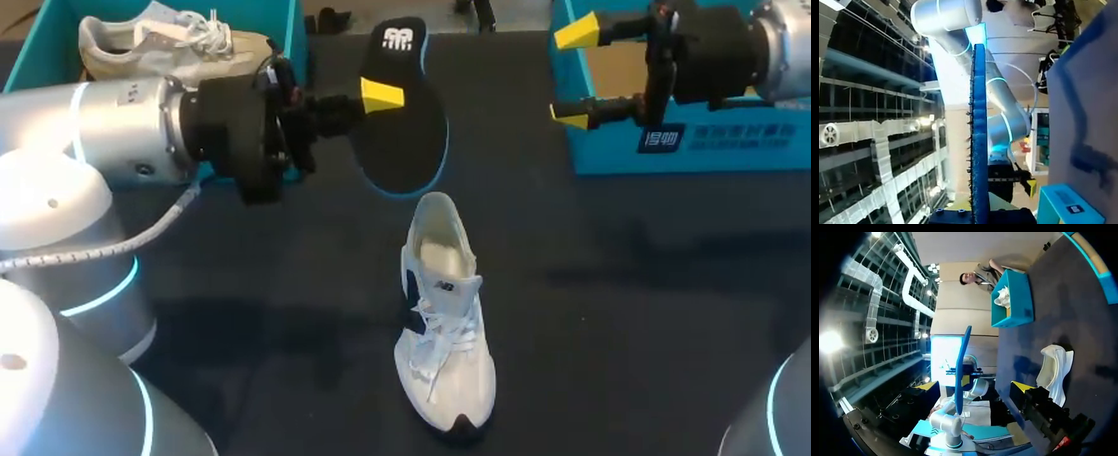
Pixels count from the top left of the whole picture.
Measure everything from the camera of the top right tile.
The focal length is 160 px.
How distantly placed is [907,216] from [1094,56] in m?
6.868

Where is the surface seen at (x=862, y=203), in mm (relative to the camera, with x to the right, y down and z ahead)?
(-3025, 2371, 3157)

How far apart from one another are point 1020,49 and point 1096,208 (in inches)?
81.60

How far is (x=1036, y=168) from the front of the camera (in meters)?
1.719

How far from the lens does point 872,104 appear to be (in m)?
4.827

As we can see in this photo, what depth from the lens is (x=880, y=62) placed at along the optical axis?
4928 mm

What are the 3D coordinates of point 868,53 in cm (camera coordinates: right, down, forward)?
(-335.9, -203.8, 437.6)

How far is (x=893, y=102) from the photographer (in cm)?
577.9

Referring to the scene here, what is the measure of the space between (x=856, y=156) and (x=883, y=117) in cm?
176.6

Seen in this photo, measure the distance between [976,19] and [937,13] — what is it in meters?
0.096

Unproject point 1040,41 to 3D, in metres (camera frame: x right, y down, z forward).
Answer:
(0.951, -1.005, 1.892)

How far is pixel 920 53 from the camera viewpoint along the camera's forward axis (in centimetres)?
705.1

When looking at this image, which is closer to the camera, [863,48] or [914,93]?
[863,48]

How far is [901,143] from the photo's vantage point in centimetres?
572.8

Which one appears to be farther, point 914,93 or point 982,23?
point 914,93

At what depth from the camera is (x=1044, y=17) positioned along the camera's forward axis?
1.554 m

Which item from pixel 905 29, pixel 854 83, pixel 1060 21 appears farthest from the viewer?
pixel 905 29

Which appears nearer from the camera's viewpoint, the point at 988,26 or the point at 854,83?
the point at 988,26

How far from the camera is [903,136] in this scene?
19.477 feet

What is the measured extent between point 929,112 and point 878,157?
375.3 cm

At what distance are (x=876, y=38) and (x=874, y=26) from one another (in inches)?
20.63

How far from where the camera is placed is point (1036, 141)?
1.680 m

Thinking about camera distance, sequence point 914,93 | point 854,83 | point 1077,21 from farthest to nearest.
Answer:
point 914,93, point 854,83, point 1077,21
